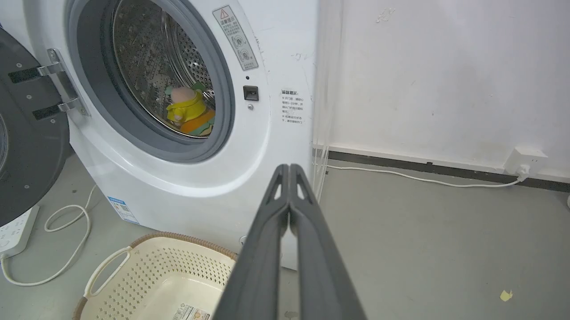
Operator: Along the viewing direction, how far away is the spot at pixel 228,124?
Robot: Looks like 0.375 meters.
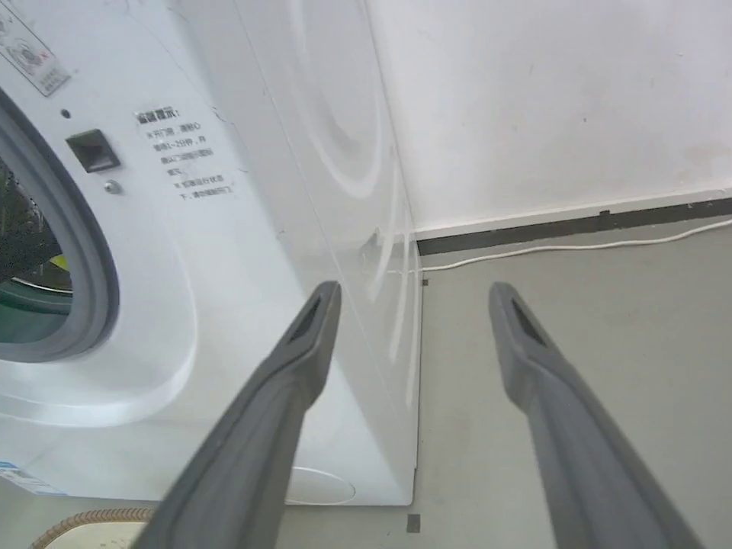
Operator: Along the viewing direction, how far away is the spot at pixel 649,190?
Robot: Looks like 0.678 meters.
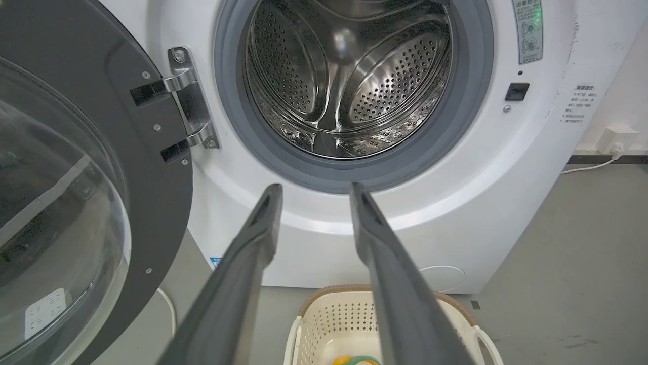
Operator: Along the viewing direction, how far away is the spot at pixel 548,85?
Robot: Looks like 0.279 meters.
